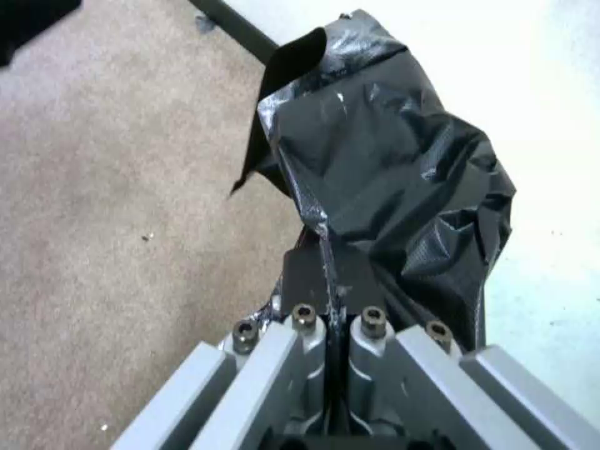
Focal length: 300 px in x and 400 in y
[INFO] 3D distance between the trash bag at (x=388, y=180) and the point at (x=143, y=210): 21.5 inches
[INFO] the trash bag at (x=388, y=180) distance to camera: 5.8 inches
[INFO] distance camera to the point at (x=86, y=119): 25.9 inches
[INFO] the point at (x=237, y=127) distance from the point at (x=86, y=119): 12.9 inches
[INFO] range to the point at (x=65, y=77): 27.9 inches
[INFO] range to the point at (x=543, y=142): 15.7 inches
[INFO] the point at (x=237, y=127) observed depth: 26.8 inches
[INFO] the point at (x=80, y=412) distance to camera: 16.6 inches
